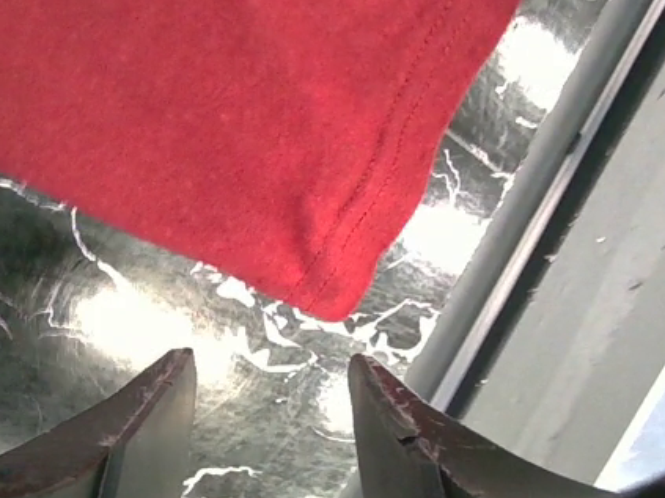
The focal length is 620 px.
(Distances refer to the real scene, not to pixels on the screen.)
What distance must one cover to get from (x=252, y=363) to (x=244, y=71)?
10.1 centimetres

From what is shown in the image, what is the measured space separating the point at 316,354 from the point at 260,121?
95mm

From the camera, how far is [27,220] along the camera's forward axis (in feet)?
0.553

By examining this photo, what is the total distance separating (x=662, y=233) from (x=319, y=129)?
209 mm

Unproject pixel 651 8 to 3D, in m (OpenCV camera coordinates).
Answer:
(0.130, -0.098, 0.269)

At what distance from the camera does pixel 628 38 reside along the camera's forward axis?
0.267 metres

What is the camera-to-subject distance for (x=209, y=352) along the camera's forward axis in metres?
0.208

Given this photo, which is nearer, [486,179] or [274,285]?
[274,285]

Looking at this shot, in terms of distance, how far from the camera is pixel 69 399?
0.187 metres

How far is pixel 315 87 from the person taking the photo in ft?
0.588

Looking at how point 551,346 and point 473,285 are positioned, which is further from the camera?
point 551,346

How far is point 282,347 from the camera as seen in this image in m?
0.222

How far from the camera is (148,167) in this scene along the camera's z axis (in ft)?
0.559

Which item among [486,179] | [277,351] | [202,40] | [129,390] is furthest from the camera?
[486,179]

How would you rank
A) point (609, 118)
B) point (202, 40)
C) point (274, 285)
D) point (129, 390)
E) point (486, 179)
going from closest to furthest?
point (129, 390)
point (202, 40)
point (274, 285)
point (486, 179)
point (609, 118)

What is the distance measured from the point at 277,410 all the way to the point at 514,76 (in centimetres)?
15.6

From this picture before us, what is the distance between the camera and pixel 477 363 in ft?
0.899

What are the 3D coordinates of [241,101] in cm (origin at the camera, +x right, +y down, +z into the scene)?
(-2.6, -4.1, 17.3)

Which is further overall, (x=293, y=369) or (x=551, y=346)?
(x=551, y=346)

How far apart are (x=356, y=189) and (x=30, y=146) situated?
0.303 feet

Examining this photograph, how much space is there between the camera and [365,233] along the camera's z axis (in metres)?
0.195

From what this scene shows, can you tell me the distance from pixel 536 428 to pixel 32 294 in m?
0.242

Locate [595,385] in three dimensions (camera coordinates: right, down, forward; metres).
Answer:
(0.132, 0.070, 0.317)
